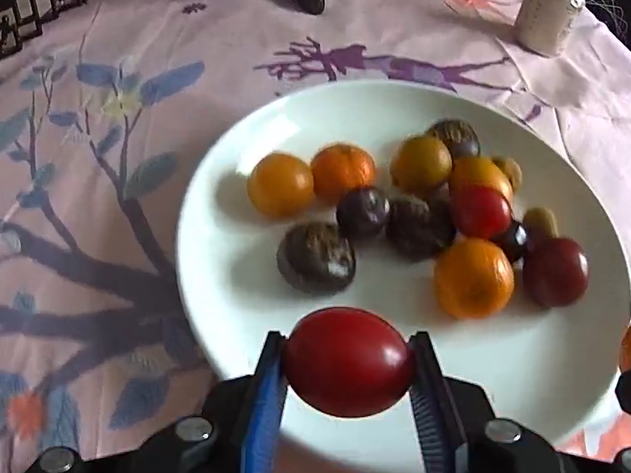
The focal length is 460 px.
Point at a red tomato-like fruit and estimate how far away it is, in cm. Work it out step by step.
Pixel: (348, 371)
Endpoints: (284, 362), (413, 362)
Size in the image = 413 - 284 = 129 px
Physical size ~ 3.2 cm
Depth = focal length * physical size / size in the image = 460 * 3.2 / 129 = 11.4 cm
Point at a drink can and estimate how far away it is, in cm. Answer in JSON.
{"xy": [553, 13], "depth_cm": 41.0}
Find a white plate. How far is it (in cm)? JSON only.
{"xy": [226, 290], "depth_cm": 22.0}
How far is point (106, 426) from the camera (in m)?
0.18
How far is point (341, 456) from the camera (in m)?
0.16
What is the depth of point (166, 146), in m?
0.29
